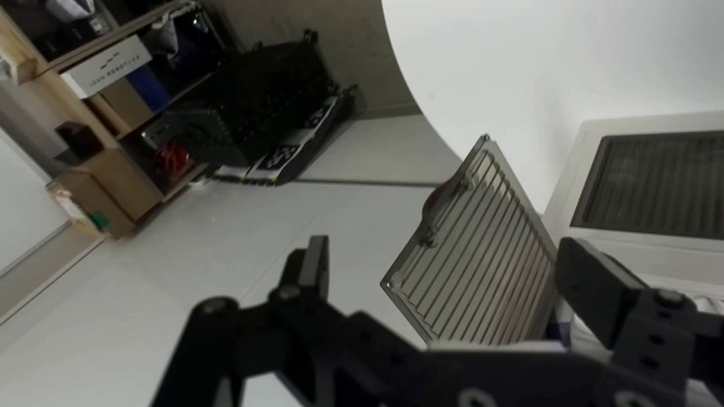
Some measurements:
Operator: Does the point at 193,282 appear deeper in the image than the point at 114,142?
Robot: No.
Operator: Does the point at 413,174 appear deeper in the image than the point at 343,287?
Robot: Yes.
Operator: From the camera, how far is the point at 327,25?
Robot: 1.87m.
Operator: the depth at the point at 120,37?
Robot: 1.96m.
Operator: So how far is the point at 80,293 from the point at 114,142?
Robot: 0.73m.
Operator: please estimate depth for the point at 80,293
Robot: 1.81m.
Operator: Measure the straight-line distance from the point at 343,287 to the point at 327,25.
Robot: 1.24m.
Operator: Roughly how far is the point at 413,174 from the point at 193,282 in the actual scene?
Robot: 0.91m.
